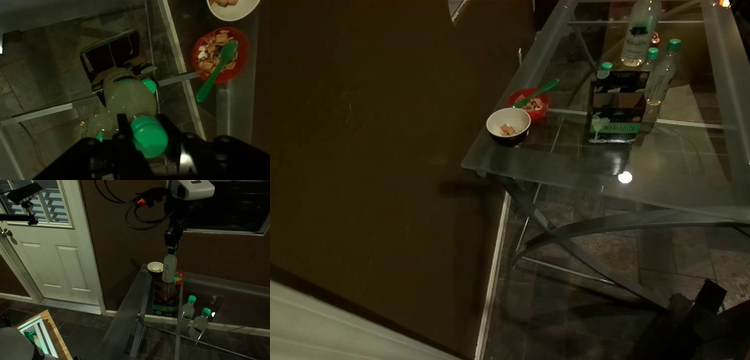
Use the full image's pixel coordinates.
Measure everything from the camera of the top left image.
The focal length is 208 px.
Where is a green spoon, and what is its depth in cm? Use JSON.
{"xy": [228, 52], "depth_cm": 46.3}
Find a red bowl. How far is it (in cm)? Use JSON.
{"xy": [242, 57], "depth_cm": 46.4}
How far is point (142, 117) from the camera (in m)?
0.149
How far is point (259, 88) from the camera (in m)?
0.548
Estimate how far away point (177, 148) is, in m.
0.130
